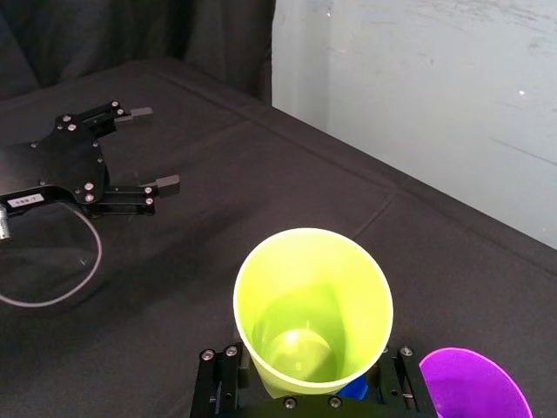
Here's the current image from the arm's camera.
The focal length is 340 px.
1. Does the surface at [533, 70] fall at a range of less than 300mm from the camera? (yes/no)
no
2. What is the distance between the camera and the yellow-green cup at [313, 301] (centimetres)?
Looks like 17.7cm.
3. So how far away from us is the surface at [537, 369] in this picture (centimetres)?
28.3cm.
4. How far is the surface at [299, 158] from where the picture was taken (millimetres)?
Maybe 479mm.
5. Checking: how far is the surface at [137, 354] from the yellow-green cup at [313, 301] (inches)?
Approximately 7.4in.
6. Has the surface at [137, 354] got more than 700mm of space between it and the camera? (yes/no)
no
